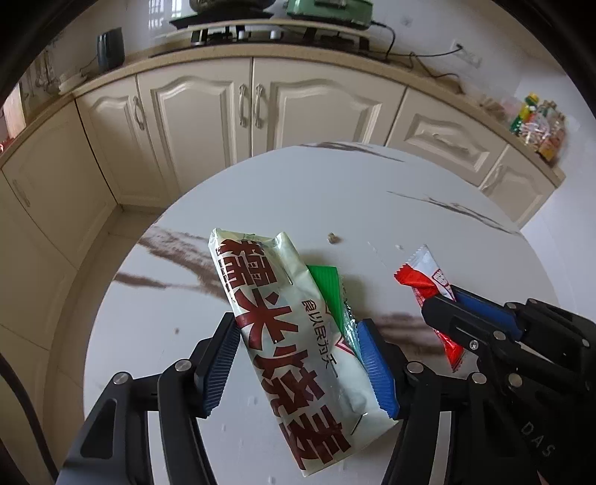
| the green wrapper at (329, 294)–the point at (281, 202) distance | 3.3 inches |
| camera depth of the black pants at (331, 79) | Not in view |
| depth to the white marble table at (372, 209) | 7.4 inches |
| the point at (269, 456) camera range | 3.5 inches |
